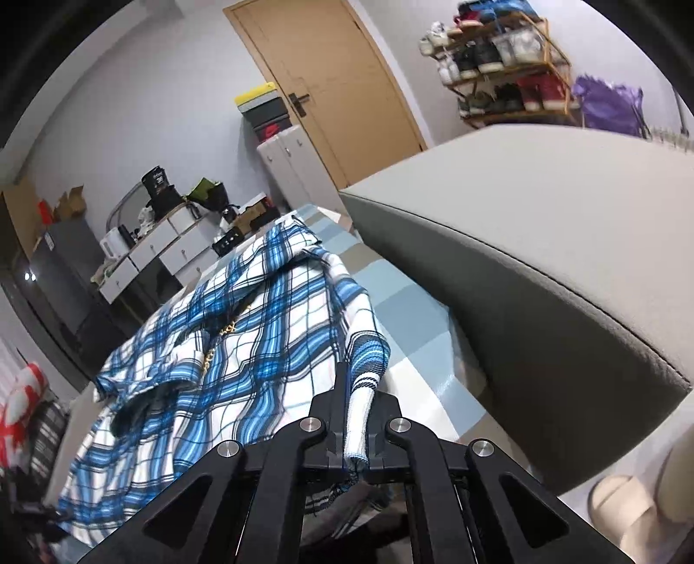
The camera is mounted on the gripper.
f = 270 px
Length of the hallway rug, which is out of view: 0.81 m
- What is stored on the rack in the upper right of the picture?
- Pairs of shoes
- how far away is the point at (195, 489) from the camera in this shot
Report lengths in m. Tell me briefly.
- Looks like 0.05 m.
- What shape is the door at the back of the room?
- Rectangular
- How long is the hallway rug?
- The hallway rug is 0.81 m long.
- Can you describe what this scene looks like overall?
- This is a tilted view of a lived-in room, with a plaid shirt spread out on a checked cloth in the middle. A large padded grey piece of furniture is on the right, and the background has a door, a desk cluttered with items and a rack of shoes. The black gripper reaches in from the bottom edge.
